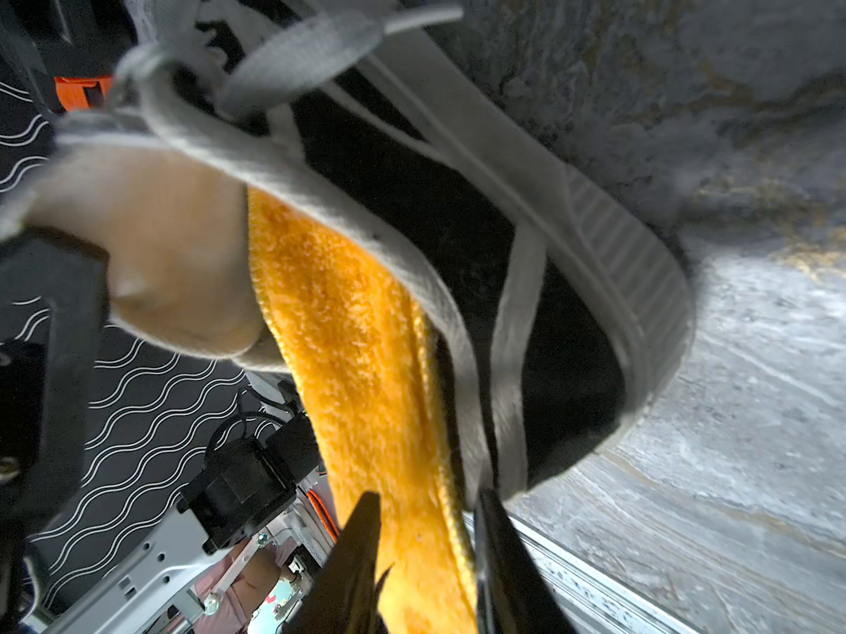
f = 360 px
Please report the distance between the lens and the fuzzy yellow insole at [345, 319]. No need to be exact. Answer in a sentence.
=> The fuzzy yellow insole at [345, 319] sits 10 centimetres from the camera.
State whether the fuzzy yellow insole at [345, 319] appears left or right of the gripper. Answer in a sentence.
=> In the photo, the fuzzy yellow insole at [345, 319] is found to the left of the gripper.
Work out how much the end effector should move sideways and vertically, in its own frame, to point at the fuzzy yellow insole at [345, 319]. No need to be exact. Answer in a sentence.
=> To line the gripper up with the fuzzy yellow insole at [345, 319] in its own frame, it should move 2 centimetres left and 4 centimetres up.
